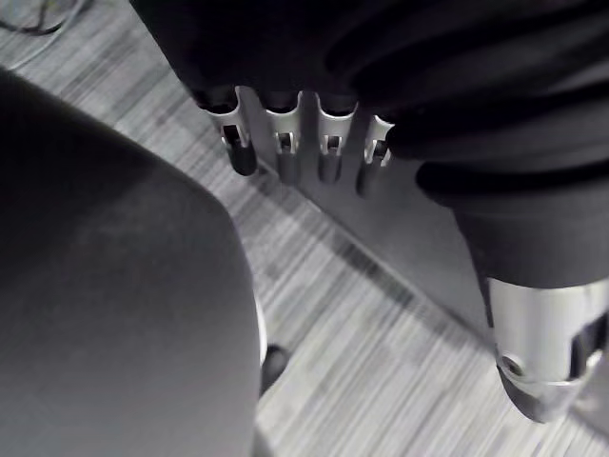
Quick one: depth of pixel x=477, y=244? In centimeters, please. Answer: 6.1 cm
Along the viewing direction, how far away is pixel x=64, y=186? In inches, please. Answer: 3.1 in
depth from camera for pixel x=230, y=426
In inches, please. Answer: 3.8 in
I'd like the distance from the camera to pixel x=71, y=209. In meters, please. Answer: 0.077 m
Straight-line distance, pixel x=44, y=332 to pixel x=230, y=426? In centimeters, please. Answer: 6.2 cm
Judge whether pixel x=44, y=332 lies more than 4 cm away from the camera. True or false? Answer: true
